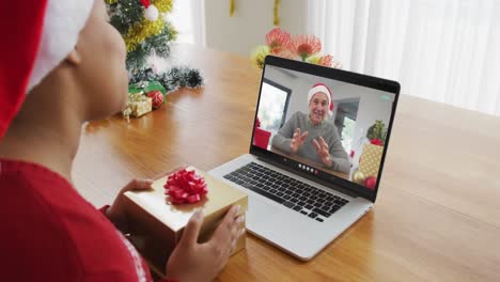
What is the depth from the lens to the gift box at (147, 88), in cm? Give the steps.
Edge pixels: (128, 87), (165, 89)
True size across the line of sight ~ 11.3 cm
Size in the image = sqrt((165 - 128)**2 + (89 - 87)**2) = 37 px
Focal length ~ 480 px
Depth = focal length * true size / size in the image = 480 * 11.3 / 37 = 146.6 cm
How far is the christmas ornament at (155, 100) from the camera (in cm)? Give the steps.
Edge pixels: (151, 90), (159, 107)
True size across the line of sight ~ 5.5 cm
Size in the image = sqrt((159 - 151)**2 + (107 - 90)**2) = 19 px
Depth = focal length * true size / size in the image = 480 * 5.5 / 19 = 138.9 cm
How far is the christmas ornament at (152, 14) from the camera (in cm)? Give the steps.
Edge pixels: (151, 4), (151, 21)
True size across the line of sight ~ 4.9 cm
Size in the image = 21 - 4 = 17 px
Depth = focal length * true size / size in the image = 480 * 4.9 / 17 = 138.4 cm
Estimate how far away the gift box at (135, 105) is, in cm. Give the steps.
Edge pixels: (123, 110), (151, 110)
True size across the line of sight ~ 8.4 cm
Size in the image = 151 - 123 = 28 px
Depth = focal length * true size / size in the image = 480 * 8.4 / 28 = 144.0 cm
